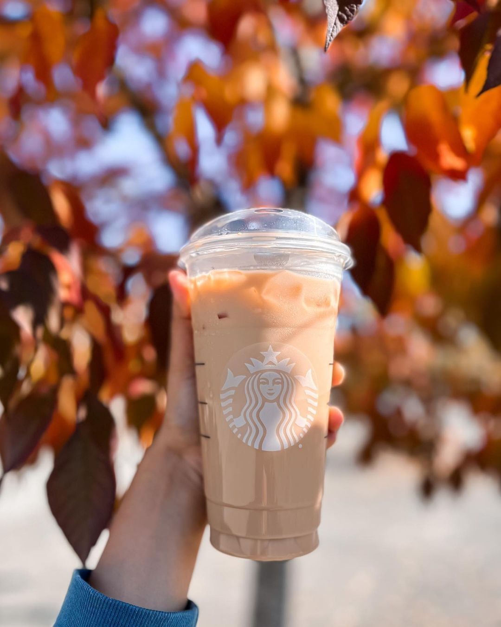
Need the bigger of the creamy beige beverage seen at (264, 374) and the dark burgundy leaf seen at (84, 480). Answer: It'd be the creamy beige beverage.
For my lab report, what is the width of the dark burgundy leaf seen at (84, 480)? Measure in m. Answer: 0.034 m or so.
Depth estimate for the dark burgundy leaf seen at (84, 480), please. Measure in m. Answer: 0.451 m, roughly.
